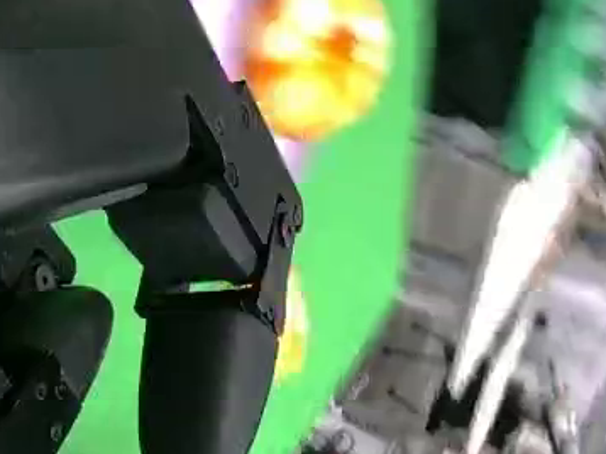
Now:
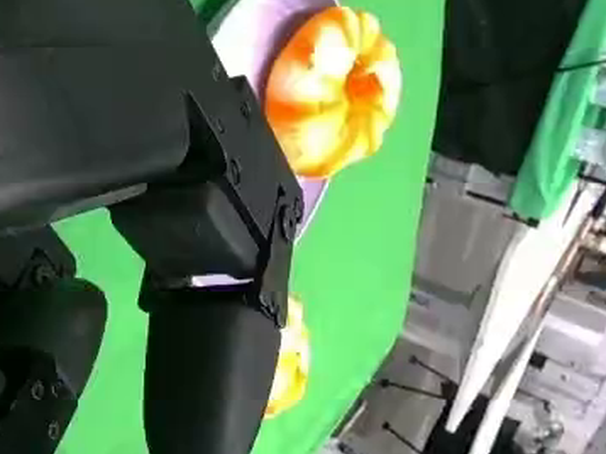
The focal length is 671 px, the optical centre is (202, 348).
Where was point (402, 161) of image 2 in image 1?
[391, 121]
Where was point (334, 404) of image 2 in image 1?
[337, 373]
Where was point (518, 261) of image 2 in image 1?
[513, 219]
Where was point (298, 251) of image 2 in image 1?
hidden
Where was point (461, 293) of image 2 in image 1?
[459, 255]
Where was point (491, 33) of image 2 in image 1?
out of view
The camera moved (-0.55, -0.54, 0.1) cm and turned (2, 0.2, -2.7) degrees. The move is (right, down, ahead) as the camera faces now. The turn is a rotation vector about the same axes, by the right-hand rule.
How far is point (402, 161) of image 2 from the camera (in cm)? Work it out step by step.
In image 1: (391, 121)
Lens distortion: small
Without the rotation = (391, 121) rotated by (-2, -0.2, 2.7) degrees = (396, 156)
Disparity in x = 396 - 402 = -6 px, too small to triangulate
Depth by eye ≈ 68.9 cm
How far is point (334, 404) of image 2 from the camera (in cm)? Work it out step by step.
In image 1: (337, 373)
Lens distortion: small
Without the rotation = (337, 373) rotated by (-2, -0.2, 2.7) degrees = (333, 403)
Disparity in x = 333 - 334 = -1 px, too small to triangulate
Depth by eye ≈ 84.0 cm
